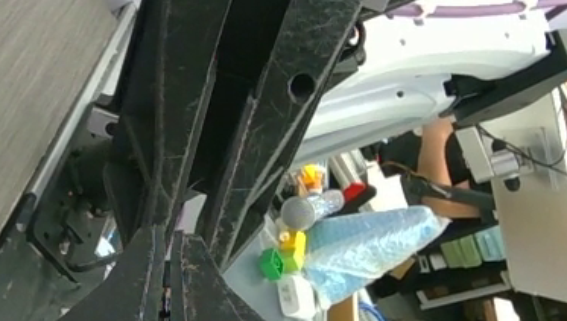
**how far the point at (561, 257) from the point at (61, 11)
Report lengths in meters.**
0.819 m.

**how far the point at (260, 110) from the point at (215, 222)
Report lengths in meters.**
0.037 m.

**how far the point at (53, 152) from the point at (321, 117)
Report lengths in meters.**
0.244 m.

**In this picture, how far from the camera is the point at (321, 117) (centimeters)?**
53.0 cm.

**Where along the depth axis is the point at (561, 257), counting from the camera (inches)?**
42.0 in.

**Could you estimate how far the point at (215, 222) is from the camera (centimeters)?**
18.6 cm.

